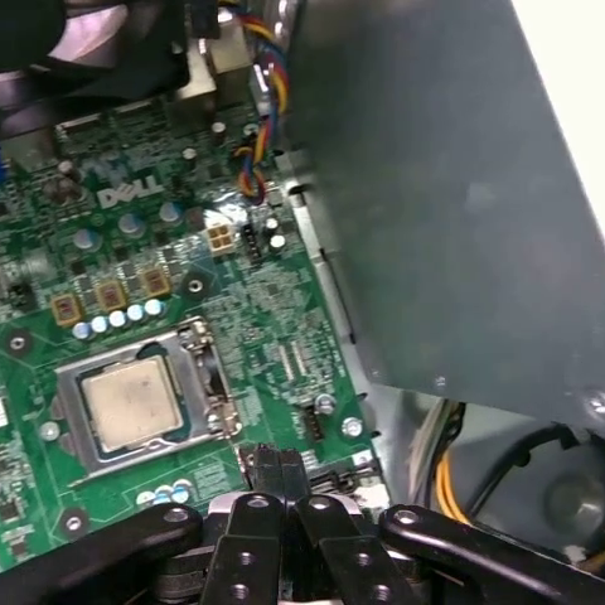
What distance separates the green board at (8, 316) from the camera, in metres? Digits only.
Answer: 0.201
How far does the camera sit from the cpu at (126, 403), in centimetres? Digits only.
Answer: 19.7
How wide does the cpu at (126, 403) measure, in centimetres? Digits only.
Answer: 3.4
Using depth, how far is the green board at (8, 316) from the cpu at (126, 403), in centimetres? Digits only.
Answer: 6.0
